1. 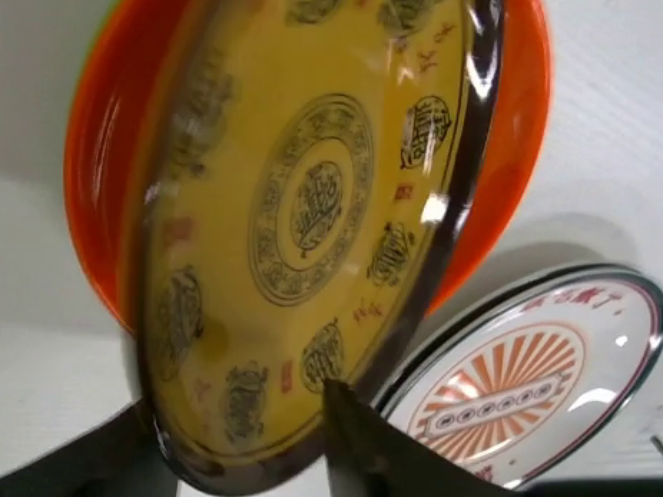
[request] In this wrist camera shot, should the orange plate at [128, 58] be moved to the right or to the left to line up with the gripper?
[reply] Right
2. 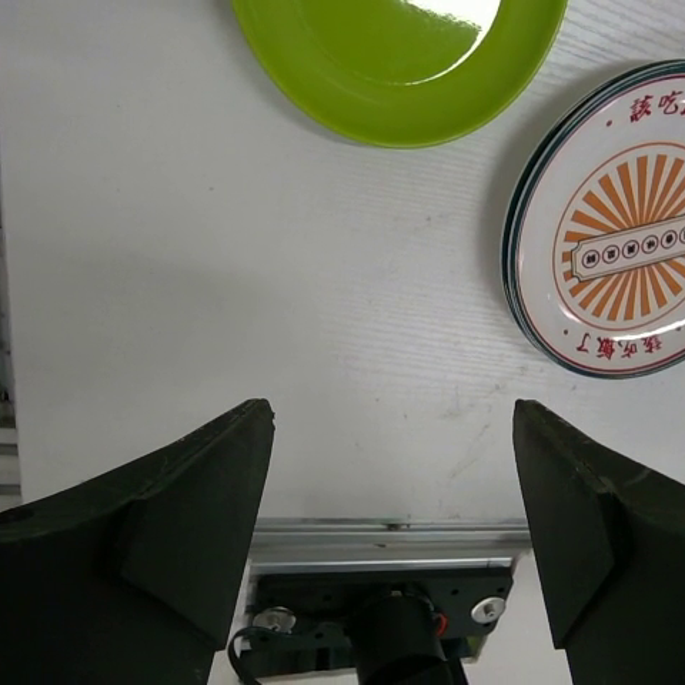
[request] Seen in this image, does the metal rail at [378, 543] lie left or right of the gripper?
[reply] Left
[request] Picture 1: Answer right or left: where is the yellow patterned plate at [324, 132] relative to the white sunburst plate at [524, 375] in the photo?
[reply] Left
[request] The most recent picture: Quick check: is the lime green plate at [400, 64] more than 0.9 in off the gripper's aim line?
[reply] No
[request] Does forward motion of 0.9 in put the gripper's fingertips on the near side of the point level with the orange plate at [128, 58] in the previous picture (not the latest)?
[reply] Yes
